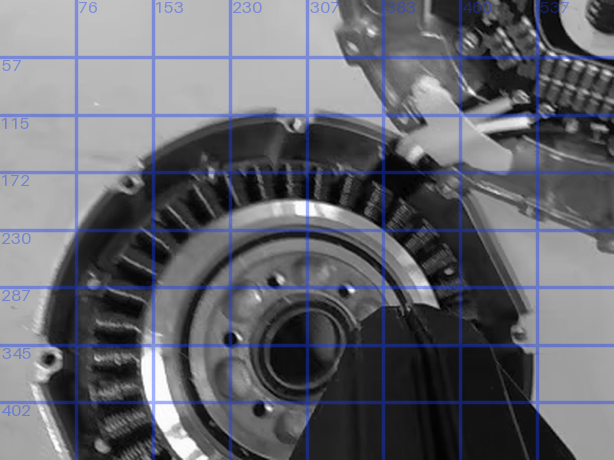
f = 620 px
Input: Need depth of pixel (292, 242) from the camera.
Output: 12.4 cm
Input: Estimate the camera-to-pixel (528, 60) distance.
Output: 10.7 cm
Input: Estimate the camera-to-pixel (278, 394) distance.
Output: 11.6 cm
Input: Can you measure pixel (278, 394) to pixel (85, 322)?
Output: 3.7 cm
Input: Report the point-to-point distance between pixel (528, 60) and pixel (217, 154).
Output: 6.1 cm
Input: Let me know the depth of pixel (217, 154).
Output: 12.6 cm
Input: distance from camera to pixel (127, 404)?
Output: 11.1 cm
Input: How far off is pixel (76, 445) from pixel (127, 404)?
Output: 1.1 cm
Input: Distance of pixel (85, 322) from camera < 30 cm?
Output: Yes
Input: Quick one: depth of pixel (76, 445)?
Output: 10.3 cm
